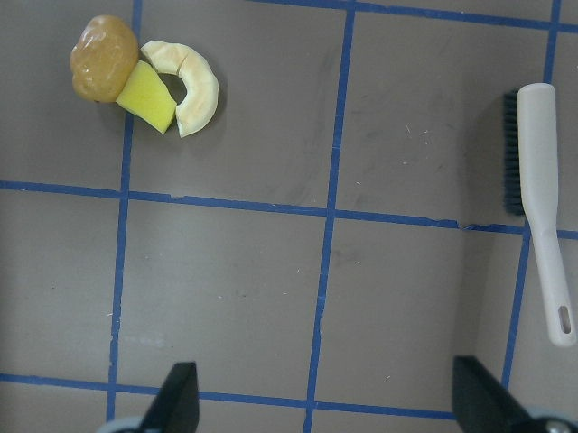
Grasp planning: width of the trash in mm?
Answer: Approximately 57 mm.
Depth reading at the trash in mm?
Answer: Approximately 456 mm.
